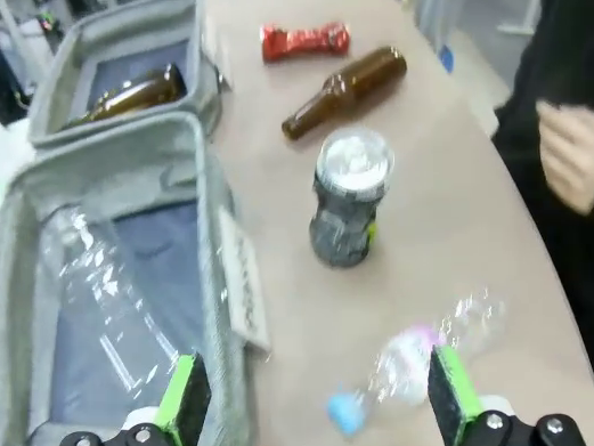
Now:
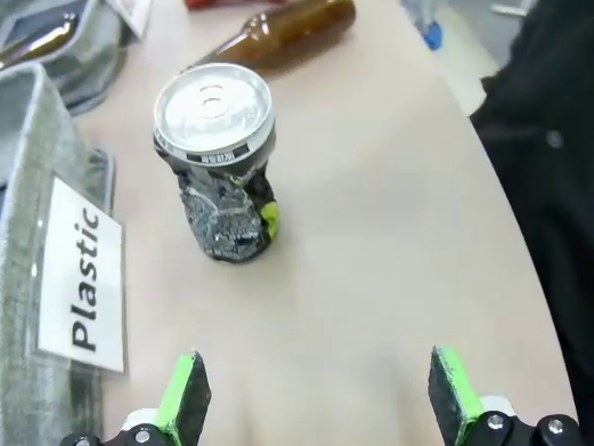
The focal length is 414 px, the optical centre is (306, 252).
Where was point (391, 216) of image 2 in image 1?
[451, 230]
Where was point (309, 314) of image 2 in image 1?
[402, 301]
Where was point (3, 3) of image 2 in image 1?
[85, 47]
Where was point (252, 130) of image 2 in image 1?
[384, 175]
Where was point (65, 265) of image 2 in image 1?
[234, 270]
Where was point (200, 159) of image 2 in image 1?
[355, 196]
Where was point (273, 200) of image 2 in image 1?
[376, 221]
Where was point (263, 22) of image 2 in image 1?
[341, 81]
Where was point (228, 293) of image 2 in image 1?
[343, 290]
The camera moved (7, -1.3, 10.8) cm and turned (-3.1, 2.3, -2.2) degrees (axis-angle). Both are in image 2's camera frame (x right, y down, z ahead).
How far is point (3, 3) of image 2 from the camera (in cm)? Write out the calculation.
Match in image 1: (85, 47)
Lens distortion: too large to triangulate
Depth ≈ 40.3 cm
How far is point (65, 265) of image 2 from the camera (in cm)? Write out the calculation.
Match in image 1: (234, 270)
Lens distortion: too large to triangulate
Depth ≈ 21.3 cm
